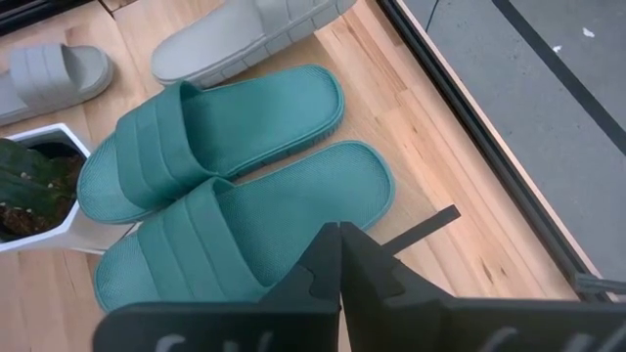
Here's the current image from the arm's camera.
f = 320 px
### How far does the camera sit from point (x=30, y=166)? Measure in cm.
30.5 centimeters

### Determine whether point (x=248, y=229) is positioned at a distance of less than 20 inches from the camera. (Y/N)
Y

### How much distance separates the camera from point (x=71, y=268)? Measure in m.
0.440 meters

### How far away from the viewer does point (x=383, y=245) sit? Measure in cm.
42.5 centimeters

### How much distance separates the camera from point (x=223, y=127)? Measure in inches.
11.7 inches

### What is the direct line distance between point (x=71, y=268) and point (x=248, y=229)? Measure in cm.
34.7 centimeters

